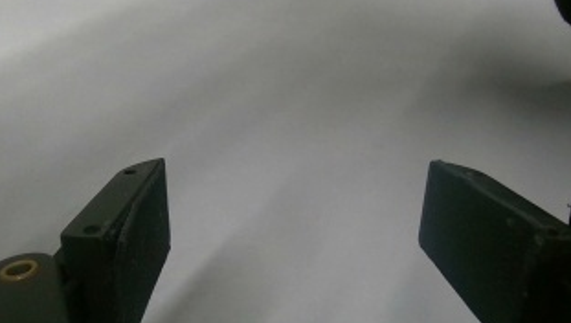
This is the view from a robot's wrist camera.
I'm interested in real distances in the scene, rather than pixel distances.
Please give distance of the spot at (287, 210) from the spot at (245, 37). Reply in plain English.
Answer: Close to 11.0 cm.
For this image, determine the depth of the spot at (380, 300). Reply in plain English.
Answer: It's roughly 14.5 cm from the lens.
At what distance from the camera does the spot at (65, 2) appear? Reply in plain English.
Answer: Looks like 20.5 cm.
How much distance lies between the spot at (252, 120) and the spot at (158, 43), point to point? Reply in plain English.
Answer: Estimated: 6.7 cm.
Find the distance between the spot at (245, 37) and the camera. Reply in plain English.
Answer: It's 22.1 cm away.
What's the camera depth reading for the spot at (287, 210)? Reply in plain English.
Answer: Roughly 15.8 cm.
